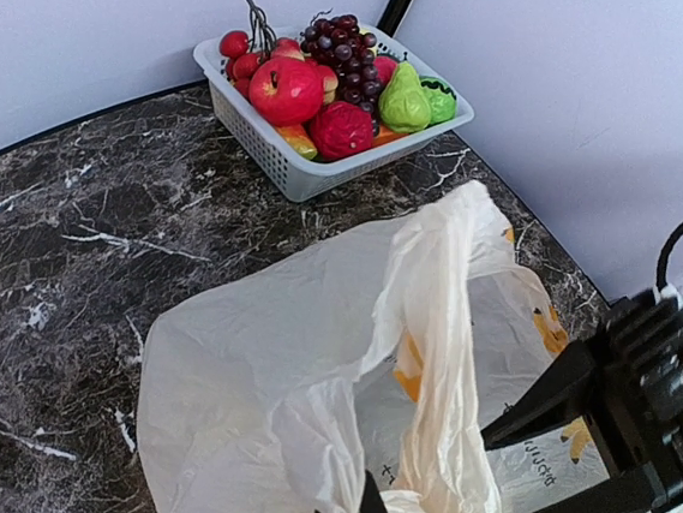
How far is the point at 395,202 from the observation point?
1.847ft

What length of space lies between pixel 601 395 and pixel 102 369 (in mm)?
382

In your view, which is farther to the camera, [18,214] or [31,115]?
[31,115]

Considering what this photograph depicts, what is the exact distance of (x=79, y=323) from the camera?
0.335m

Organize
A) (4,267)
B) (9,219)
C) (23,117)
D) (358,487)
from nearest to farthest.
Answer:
(358,487) → (4,267) → (9,219) → (23,117)

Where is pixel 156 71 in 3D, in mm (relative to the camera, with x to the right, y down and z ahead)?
(-269, -272, 520)

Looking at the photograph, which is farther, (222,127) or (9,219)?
(222,127)

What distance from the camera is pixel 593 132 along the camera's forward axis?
59.3 cm

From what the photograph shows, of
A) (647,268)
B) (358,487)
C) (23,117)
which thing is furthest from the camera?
(647,268)

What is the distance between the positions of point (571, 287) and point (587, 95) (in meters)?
0.326

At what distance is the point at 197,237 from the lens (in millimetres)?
430

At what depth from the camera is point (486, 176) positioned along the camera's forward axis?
68.0cm

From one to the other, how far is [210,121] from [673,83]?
0.702 metres

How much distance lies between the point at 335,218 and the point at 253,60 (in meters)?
0.221

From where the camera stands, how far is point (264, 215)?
47.5cm

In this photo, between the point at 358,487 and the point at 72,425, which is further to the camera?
the point at 72,425

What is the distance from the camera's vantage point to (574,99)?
593 mm

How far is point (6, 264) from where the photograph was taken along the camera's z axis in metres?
0.331

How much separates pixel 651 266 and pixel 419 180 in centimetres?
45.9

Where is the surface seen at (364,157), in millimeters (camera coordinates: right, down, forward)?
(24, -104, 430)

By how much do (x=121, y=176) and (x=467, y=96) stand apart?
63.2cm

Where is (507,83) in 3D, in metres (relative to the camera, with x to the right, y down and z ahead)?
(0.304, -0.320, 0.674)

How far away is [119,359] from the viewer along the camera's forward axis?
1.092 feet
